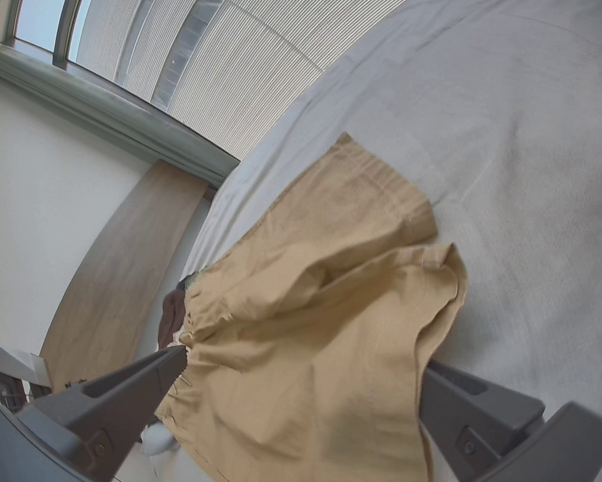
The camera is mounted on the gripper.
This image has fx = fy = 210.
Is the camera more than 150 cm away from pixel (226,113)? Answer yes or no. no
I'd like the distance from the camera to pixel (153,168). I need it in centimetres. 110.6
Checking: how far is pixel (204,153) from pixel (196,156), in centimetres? 5.7
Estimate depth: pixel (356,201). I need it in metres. 0.213
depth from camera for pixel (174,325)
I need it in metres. 0.456
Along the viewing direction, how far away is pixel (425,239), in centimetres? 13.8
